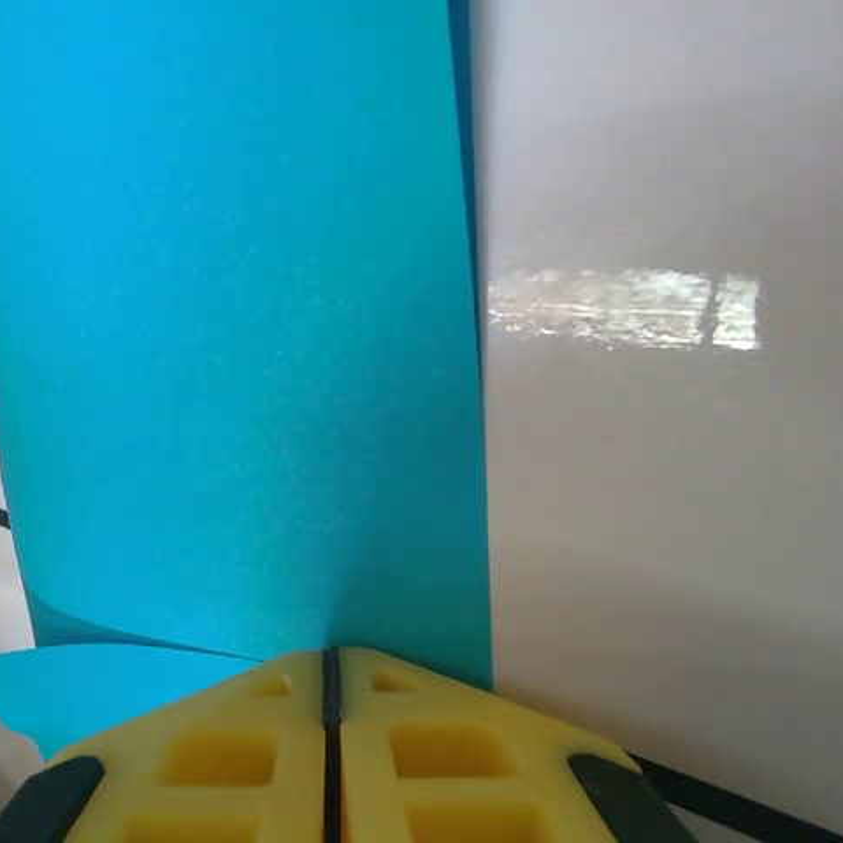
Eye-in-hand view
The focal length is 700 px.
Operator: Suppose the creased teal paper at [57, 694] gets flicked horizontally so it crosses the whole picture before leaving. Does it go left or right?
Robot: right
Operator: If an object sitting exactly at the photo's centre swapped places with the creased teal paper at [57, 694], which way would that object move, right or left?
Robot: left
